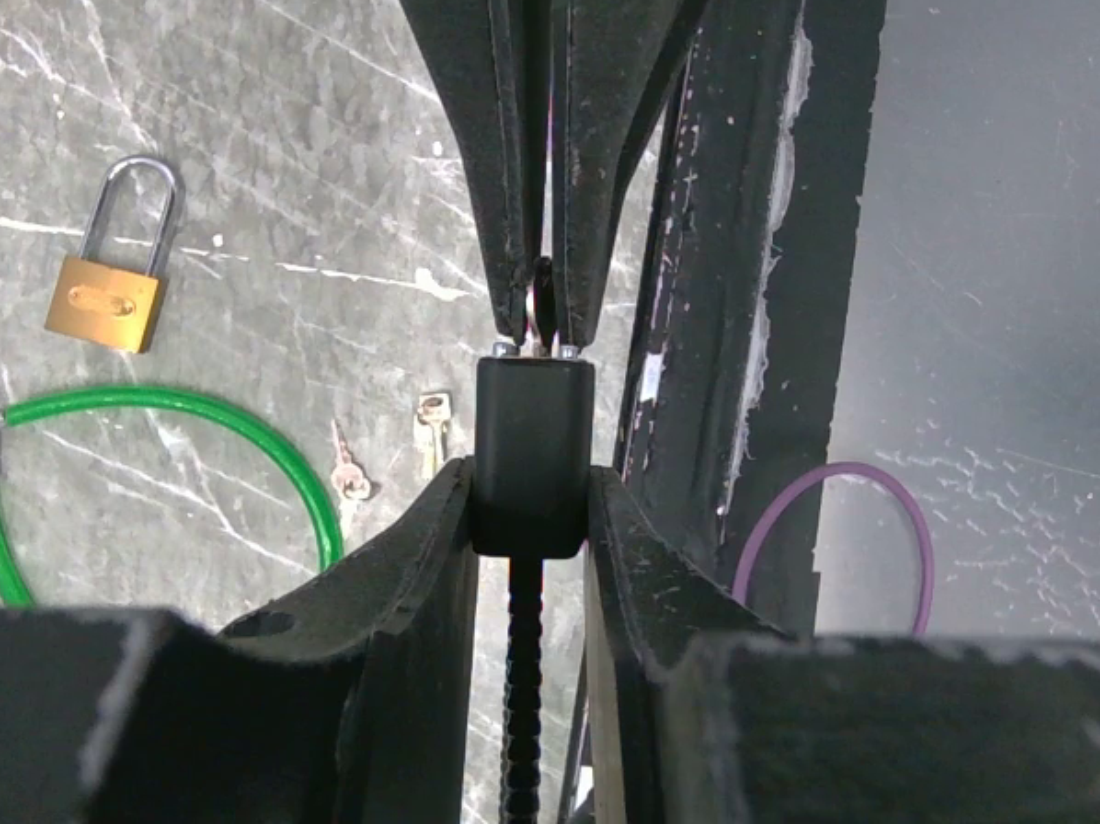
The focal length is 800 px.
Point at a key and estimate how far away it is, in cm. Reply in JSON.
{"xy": [348, 482], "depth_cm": 47.0}
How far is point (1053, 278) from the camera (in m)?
0.490
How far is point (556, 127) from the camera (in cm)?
10.9
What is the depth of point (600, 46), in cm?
10.0
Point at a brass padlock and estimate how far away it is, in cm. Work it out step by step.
Position in the image: (105, 304)
Edge pixels: (95, 341), (146, 156)
Size in the image = √((146 - 95)² + (341 - 156)²) = 192 px
Physical size ≈ 11.5 cm
Distance = focal length · physical size / size in the image = 800 · 11.5 / 192 = 47.9 cm
